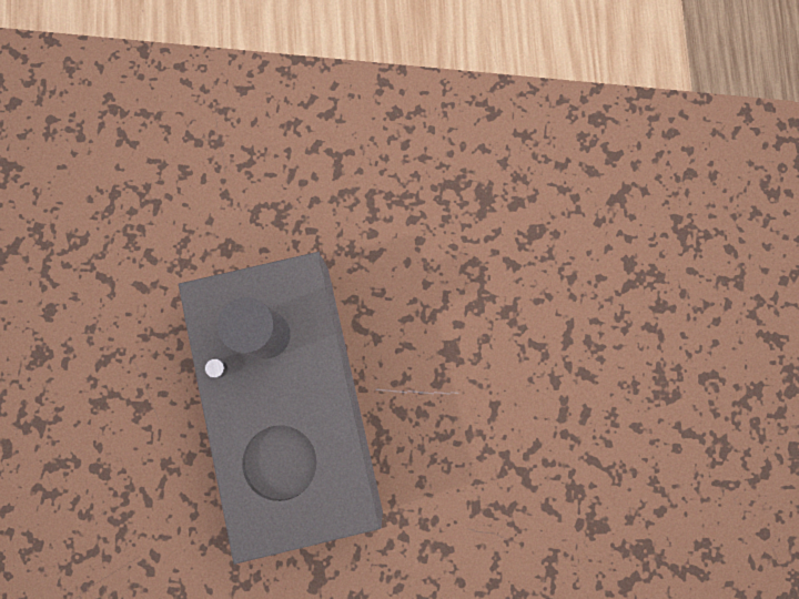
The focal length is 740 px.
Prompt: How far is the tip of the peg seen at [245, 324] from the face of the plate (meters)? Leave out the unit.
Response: 0.04

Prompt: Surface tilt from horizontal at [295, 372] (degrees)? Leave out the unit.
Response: 0

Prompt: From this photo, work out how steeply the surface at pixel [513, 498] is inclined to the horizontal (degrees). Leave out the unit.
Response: 0

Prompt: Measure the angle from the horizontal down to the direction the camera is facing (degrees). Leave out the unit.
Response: 83

